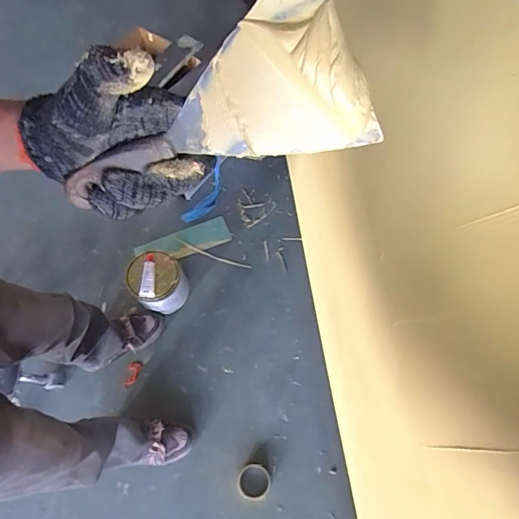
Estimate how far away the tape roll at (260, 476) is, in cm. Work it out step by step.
Endpoints: (254, 462), (254, 501)
Real size ≈ 10.3 cm
Size in pixels = 501 - 462 = 39 px
Focal length ≈ 450 px
Distance from the camera = focal length · real size / size in pixels = 450 · 10.3 / 39 = 118.8 cm
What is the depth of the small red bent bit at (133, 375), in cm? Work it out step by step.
Endpoints: (138, 360), (125, 387)
Real size ≈ 8.6 cm
Size in pixels = √((138 - 125)² + (387 - 360)²) = 30 px
Distance from the camera = focal length · real size / size in pixels = 450 · 8.6 / 30 = 129.0 cm
